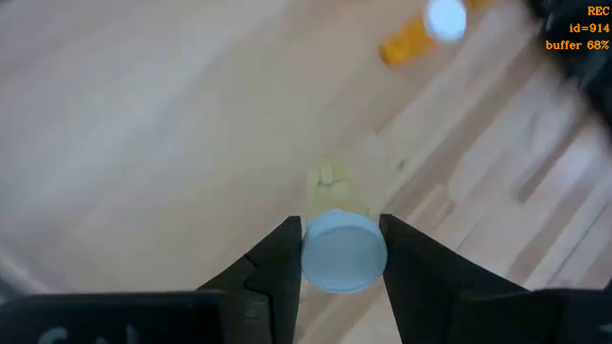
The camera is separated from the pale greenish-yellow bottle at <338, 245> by 90 mm.
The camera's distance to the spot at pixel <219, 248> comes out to 205 mm.
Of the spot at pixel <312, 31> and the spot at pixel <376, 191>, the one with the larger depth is the spot at pixel <376, 191>.
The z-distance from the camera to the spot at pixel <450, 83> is 433 mm.
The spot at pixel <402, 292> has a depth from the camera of 83 mm.
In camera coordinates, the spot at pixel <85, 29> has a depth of 184 mm.
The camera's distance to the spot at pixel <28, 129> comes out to 176 mm.
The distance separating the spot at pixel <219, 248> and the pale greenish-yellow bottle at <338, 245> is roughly 135 mm.
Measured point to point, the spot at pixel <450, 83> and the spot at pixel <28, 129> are 449 mm apart.
